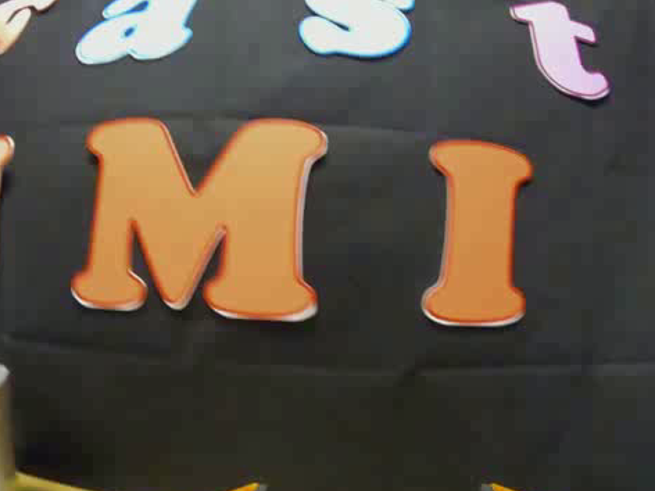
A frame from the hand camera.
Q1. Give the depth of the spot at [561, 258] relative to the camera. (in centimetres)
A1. approximately 63.7 cm

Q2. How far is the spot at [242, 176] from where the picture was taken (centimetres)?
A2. approximately 61.0 cm

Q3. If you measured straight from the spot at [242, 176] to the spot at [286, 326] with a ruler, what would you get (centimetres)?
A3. approximately 24.4 cm

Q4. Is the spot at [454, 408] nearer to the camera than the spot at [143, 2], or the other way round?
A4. the spot at [454, 408]

